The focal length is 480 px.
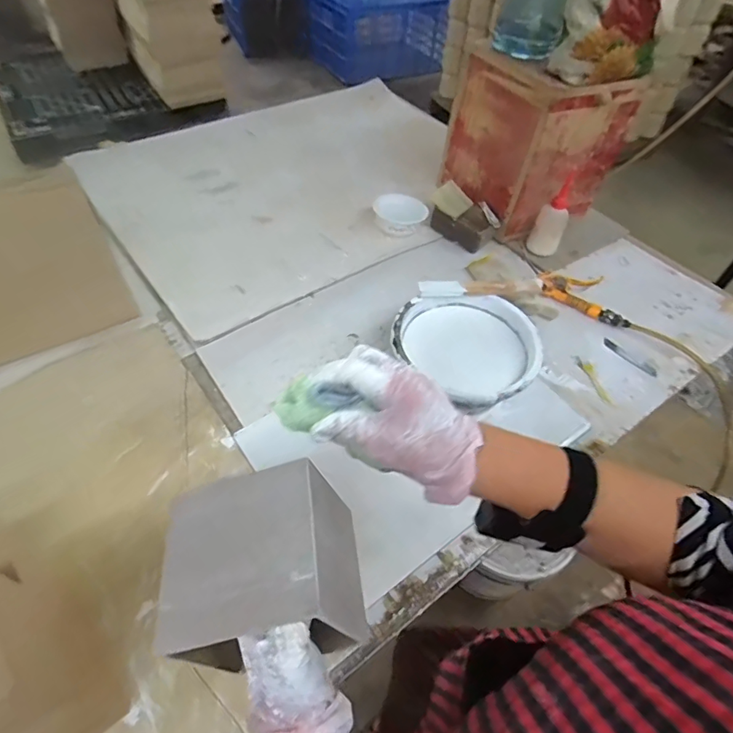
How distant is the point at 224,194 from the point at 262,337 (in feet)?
1.45

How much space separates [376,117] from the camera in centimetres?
130.4

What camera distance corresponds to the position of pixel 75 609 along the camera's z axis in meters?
0.53

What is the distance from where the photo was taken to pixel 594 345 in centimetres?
84.5

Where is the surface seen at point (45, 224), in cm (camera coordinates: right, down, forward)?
(-101.1, -44.7, 150.3)

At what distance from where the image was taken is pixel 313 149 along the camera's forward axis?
118.8cm

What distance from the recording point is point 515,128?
2.864 ft

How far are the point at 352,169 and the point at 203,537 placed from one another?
1019mm

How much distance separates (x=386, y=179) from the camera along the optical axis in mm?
1155

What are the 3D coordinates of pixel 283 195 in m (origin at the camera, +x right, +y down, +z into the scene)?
(-0.186, -0.383, 1.062)

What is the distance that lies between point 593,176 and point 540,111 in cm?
26.8

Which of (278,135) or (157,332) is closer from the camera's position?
(157,332)

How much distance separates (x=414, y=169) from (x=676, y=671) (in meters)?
1.14

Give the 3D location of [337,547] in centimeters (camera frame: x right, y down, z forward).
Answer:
(-2.2, 13.9, 36.8)

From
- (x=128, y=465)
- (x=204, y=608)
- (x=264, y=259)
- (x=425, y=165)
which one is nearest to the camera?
(x=204, y=608)

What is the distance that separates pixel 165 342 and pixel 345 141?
2.403ft

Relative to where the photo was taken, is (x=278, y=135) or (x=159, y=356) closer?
(x=159, y=356)

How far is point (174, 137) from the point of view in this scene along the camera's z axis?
1.18m

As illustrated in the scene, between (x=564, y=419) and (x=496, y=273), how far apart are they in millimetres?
332

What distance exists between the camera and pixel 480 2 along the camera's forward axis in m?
2.31

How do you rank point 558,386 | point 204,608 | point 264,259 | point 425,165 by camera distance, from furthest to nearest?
point 425,165, point 264,259, point 558,386, point 204,608

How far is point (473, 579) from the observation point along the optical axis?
3.757ft

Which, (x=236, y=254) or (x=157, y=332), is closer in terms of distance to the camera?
(x=157, y=332)
